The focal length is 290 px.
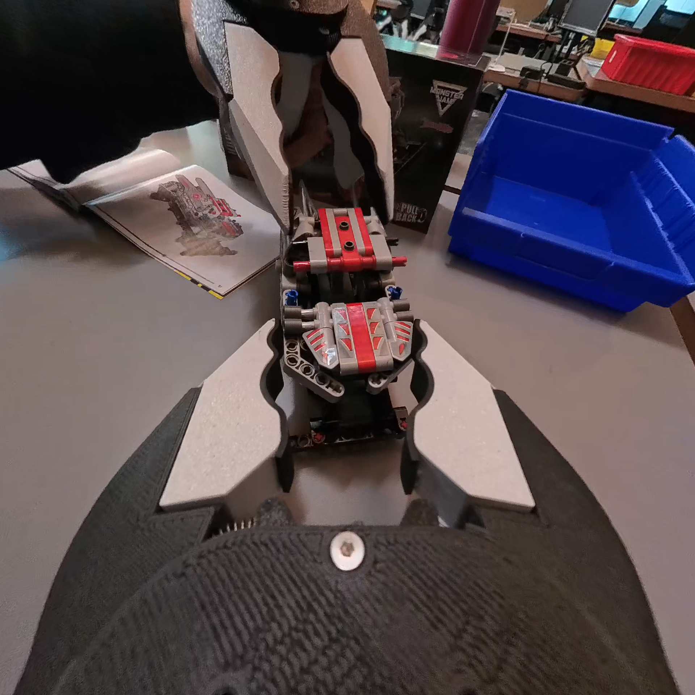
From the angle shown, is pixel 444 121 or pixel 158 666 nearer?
pixel 158 666

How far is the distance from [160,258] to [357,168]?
0.188m

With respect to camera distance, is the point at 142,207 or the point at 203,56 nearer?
the point at 203,56

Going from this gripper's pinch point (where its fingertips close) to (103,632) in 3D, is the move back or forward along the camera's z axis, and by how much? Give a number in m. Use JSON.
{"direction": "back", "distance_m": 0.112}

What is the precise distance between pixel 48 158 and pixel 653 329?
55.1 centimetres

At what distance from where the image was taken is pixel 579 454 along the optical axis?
0.621 ft

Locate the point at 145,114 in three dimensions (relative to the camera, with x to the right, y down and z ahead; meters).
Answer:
(-0.155, -0.179, 0.224)

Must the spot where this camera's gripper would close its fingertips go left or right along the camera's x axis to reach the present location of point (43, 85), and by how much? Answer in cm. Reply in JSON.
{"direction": "left", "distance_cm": 20.3}

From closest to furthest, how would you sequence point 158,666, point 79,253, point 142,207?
point 158,666 < point 79,253 < point 142,207

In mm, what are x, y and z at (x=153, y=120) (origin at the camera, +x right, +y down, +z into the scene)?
(-152, -179, 229)

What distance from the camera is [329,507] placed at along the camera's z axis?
0.154 metres

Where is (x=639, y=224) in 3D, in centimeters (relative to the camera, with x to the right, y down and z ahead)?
(33.5, -14.1, 33.5)

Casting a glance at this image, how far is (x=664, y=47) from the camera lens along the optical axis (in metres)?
0.981

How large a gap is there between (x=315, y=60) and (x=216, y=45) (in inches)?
2.42

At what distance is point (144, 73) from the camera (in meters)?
0.204

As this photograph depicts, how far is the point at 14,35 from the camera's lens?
7.08 inches

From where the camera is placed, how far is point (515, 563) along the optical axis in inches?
1.90

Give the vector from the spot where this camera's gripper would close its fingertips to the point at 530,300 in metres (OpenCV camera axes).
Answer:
(0.179, -0.032, 0.133)

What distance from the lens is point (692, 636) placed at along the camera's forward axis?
13.8 centimetres

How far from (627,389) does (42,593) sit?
0.370m

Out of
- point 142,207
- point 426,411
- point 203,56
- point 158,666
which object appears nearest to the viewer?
point 158,666

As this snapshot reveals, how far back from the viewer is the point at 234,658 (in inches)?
1.53

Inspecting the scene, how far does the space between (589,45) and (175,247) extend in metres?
4.102

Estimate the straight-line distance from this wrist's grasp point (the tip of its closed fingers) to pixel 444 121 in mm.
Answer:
233

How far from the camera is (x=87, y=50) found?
19.0 centimetres

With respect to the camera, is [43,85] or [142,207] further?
[142,207]

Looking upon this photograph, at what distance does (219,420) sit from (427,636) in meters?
0.063
